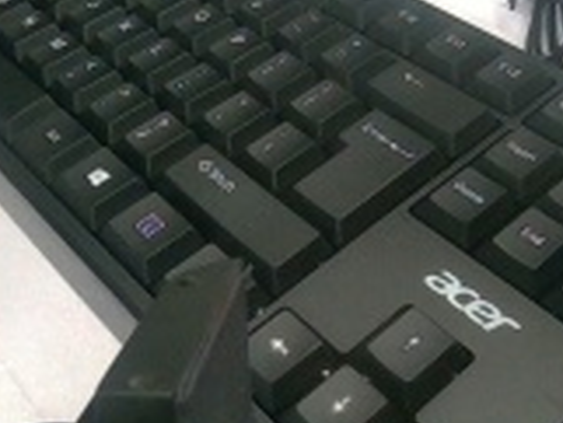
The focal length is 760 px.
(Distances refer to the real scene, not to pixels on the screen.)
Straight-line distance, pixel <400, 368> to pixel <515, 298>: 3.1 centimetres.
The camera sees pixel <417, 277> at a depth of 16.5 centimetres.
Of pixel <501, 396> and pixel <267, 298>, the one with the larger depth is pixel <267, 298>.
Depth comparison of pixel <22, 249> and pixel <400, 351>: the farther is pixel <22, 249>.
